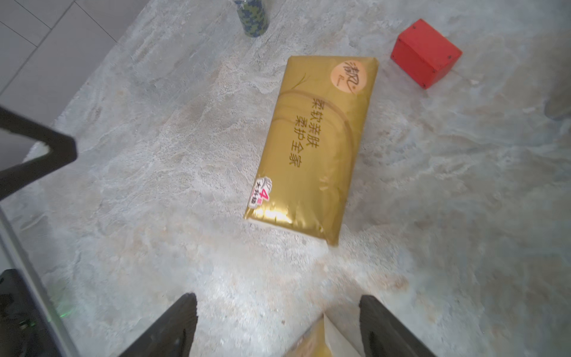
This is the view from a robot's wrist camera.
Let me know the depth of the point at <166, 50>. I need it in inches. Around 13.8 inches.
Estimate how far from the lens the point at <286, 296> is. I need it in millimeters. 218 millimeters from the camera.
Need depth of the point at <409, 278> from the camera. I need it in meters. The depth is 0.196 meters.
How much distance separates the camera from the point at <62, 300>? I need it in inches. 11.2 inches or so.
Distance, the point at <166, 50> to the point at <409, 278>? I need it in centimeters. Around 47.2 centimeters, point to point.
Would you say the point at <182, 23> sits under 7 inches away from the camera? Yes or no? No
